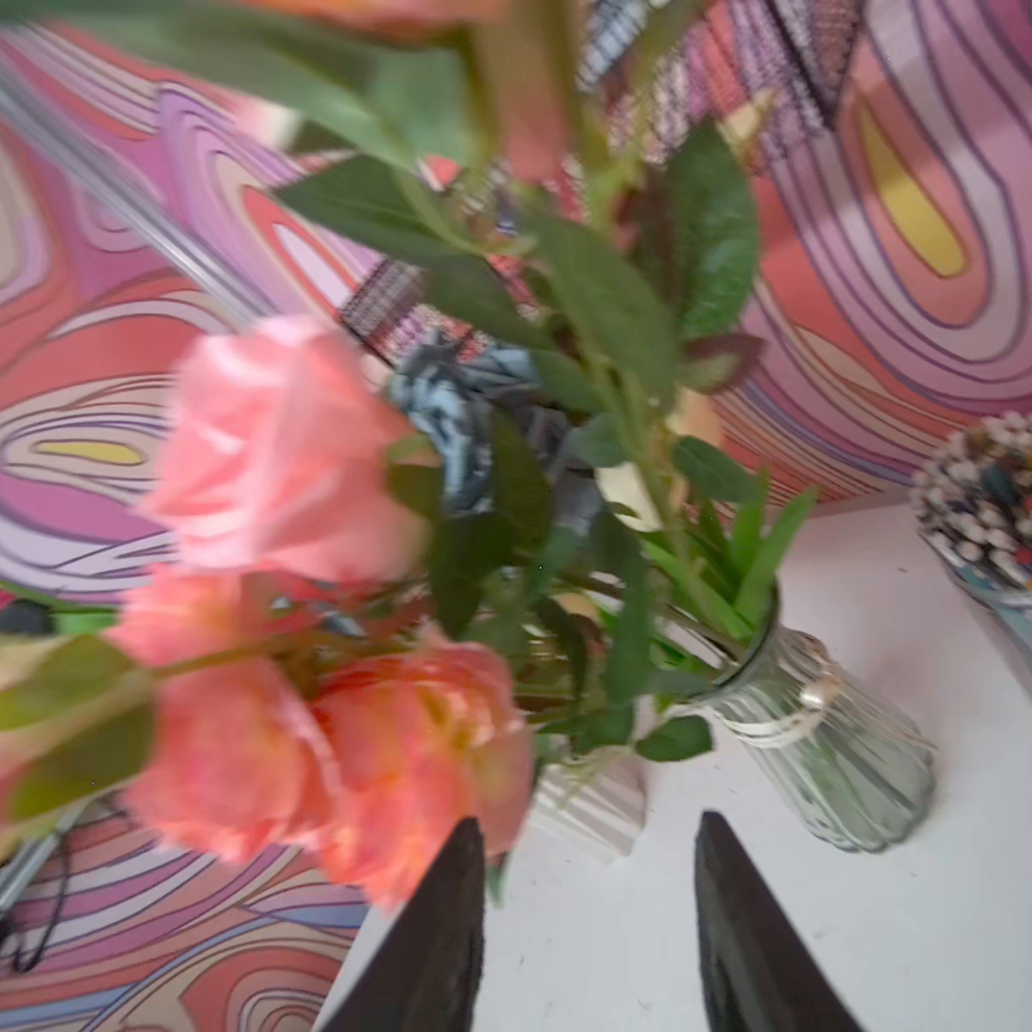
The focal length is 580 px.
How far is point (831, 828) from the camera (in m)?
0.40
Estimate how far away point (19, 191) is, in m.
0.68
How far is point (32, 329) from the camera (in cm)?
67.3
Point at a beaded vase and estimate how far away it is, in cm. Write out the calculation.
Pixel: (842, 749)
Edges: (778, 789), (866, 691)
Size in the image = √((866 - 778)² + (789 - 691)²) = 132 px
True size ≈ 8.3 cm
Distance from the camera = focal length × true size / size in the image = 580 × 8.3 / 132 = 36.5 cm
